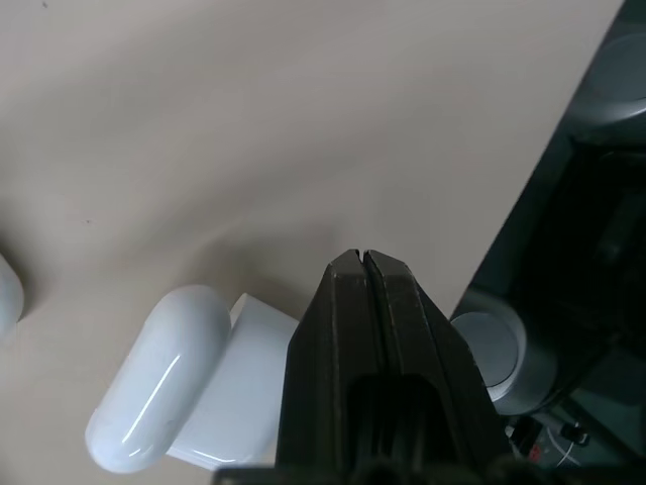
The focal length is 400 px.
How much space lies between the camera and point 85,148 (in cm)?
10.3

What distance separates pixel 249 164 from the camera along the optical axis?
111mm

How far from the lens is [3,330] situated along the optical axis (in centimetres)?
9.4

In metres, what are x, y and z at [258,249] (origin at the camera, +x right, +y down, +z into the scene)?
(-0.018, 0.001, 0.115)

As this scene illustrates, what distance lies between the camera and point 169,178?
108 millimetres

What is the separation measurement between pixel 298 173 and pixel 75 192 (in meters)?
0.060

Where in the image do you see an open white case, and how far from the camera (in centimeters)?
(187, 389), 8.8 centimeters

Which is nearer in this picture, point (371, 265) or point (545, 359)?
point (371, 265)

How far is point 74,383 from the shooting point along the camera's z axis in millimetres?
111

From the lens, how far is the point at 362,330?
6.5 cm

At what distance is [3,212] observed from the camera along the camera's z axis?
0.102 m

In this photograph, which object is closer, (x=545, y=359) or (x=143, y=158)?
(x=143, y=158)

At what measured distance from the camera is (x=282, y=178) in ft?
0.373

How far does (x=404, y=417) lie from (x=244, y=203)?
73 millimetres

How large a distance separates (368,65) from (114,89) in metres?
0.070

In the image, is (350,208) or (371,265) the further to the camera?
(350,208)

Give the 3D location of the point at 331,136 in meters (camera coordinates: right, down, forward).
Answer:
(0.003, -0.031, 0.115)

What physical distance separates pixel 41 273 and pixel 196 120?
0.193 feet
